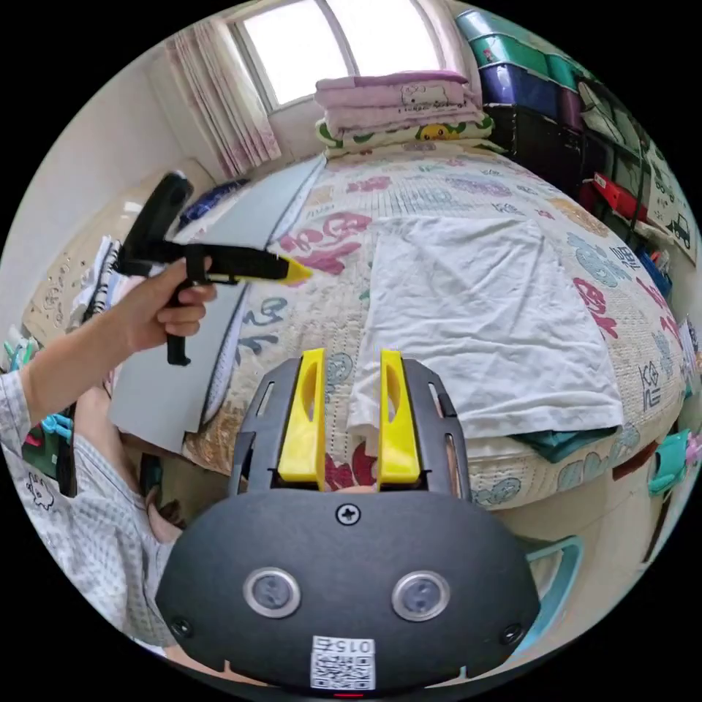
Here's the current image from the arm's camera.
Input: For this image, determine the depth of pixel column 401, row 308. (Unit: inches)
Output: 11.0
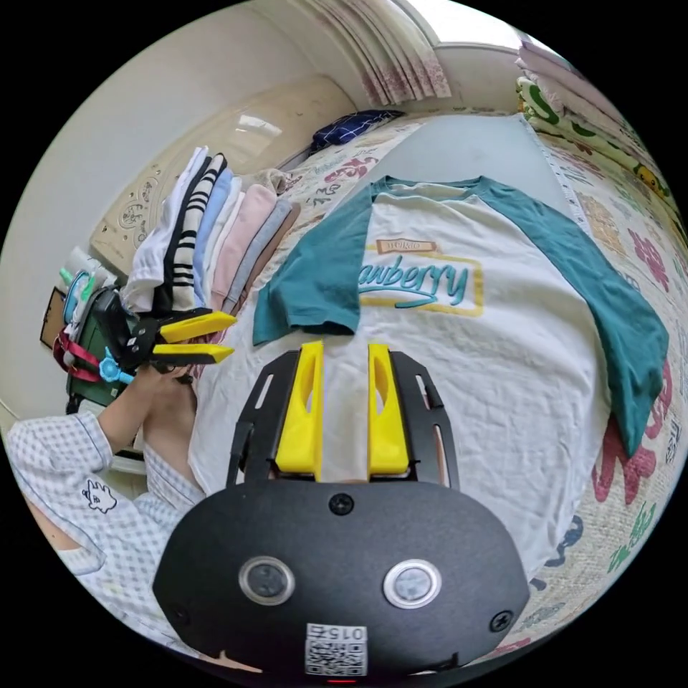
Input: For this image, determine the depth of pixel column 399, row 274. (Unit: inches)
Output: 10.8
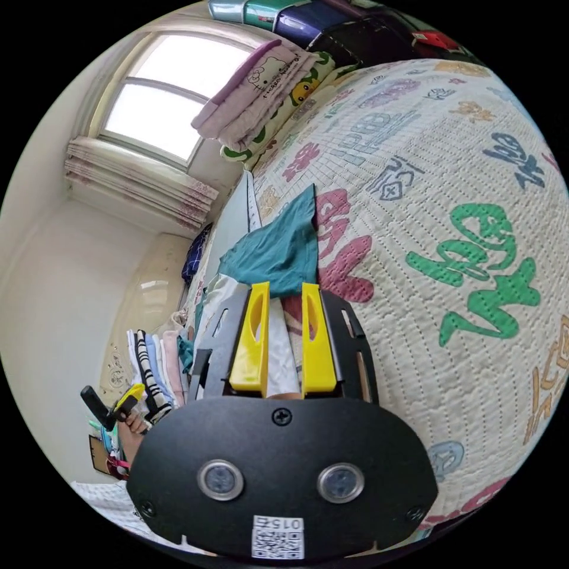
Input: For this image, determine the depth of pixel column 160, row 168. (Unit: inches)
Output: 53.9
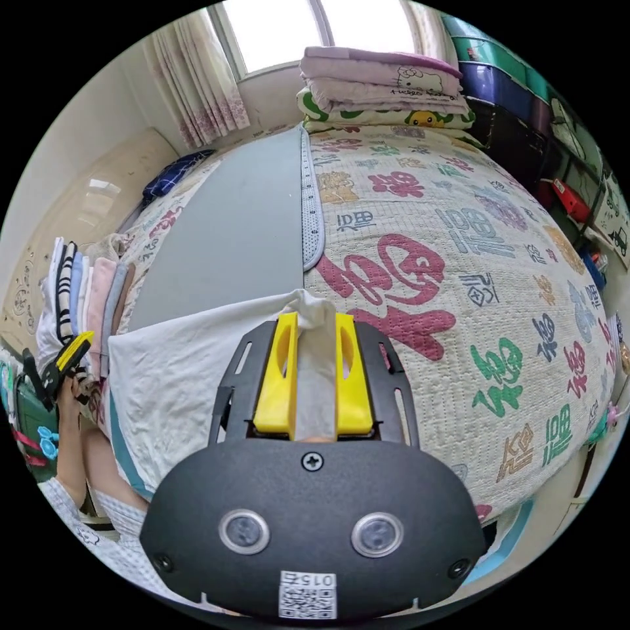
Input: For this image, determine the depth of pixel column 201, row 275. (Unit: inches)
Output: 14.8
